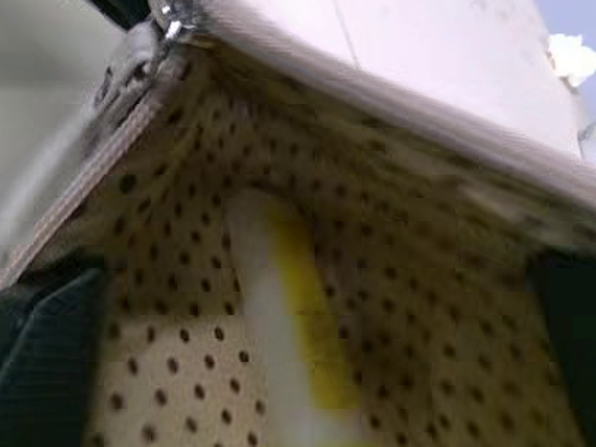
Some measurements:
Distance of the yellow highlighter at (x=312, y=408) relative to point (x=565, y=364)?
approx. 2.4 inches

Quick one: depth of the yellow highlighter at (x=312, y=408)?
approx. 5.1 inches

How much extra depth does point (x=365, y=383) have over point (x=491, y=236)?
approx. 1.4 inches

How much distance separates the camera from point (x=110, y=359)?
approx. 4.0 inches

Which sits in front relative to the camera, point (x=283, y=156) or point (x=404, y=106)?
point (x=404, y=106)

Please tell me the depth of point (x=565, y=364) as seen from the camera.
approx. 3.3 inches

